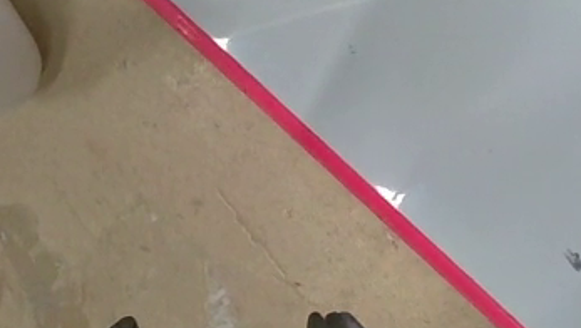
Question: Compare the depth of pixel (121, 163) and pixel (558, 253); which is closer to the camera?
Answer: pixel (558, 253)

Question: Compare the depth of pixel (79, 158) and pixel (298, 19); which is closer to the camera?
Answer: pixel (298, 19)

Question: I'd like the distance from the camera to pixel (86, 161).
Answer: 0.247 m

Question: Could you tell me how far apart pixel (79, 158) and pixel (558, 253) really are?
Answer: 0.157 m

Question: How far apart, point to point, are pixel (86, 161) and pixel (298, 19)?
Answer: 0.092 m

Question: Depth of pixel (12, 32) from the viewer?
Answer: 0.219 m

